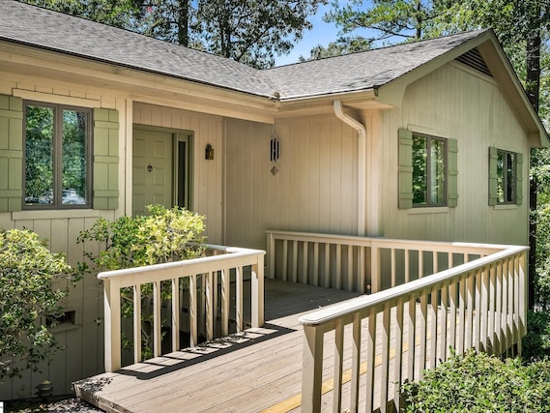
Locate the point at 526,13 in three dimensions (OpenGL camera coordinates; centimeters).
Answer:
(559, 430, -1110)

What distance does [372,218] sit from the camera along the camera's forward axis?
6.70 metres

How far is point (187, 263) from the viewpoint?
4.38 m

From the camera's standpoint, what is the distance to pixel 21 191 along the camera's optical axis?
4960 millimetres

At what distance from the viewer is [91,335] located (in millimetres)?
5675

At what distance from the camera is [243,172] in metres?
8.08

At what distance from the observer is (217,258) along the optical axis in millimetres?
4646

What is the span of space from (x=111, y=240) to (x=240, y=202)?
2.97 metres

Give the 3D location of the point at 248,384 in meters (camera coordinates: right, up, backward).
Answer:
(-0.19, -1.27, -3.59)

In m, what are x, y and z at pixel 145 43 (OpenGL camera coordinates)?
(-1.89, 2.39, -7.34)

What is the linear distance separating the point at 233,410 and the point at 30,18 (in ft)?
17.0

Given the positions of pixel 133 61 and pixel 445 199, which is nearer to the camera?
pixel 133 61

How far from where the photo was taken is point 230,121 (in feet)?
26.7

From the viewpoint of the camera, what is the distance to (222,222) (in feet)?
26.9

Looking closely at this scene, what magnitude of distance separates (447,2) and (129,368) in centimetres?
1427

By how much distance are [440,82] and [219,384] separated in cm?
639

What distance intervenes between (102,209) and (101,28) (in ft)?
9.62

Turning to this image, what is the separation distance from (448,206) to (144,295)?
5.43m

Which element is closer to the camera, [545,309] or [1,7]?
[1,7]

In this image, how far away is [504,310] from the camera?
518cm

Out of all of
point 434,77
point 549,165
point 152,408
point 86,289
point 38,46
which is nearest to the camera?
point 152,408

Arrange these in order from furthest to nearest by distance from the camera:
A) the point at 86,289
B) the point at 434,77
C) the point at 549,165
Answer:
the point at 549,165 > the point at 434,77 > the point at 86,289

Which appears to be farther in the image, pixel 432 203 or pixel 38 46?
pixel 432 203
